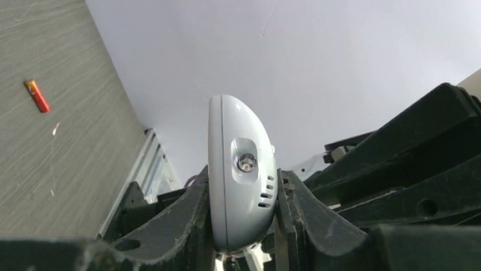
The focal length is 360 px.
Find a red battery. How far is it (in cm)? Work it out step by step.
Location: (37, 94)
Edge pixels: (28, 80), (46, 112)
Span in the image = sqrt((46 - 28)^2 + (112 - 80)^2) = 37 px
True span ≈ 4.4 cm
Depth = focal length * true span / span in the image = 360 * 4.4 / 37 = 42.8 cm
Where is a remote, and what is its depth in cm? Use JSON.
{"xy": [238, 154], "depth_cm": 9.8}
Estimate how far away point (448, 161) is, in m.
0.187
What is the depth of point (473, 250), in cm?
3.4
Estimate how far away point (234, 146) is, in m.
0.099
